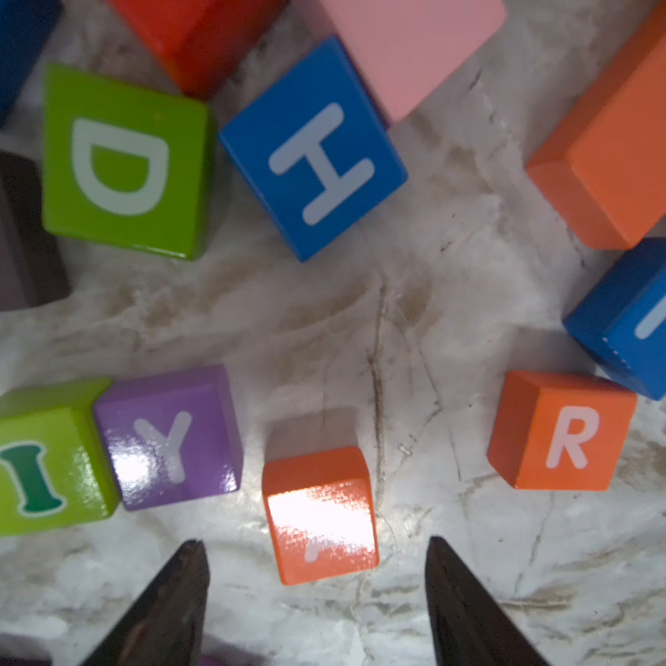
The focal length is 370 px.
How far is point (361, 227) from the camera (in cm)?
9.5
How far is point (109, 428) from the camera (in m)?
0.088
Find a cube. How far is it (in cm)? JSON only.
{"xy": [309, 149], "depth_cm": 7.5}
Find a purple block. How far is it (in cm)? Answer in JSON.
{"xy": [165, 419], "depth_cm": 8.9}
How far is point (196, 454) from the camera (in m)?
0.092
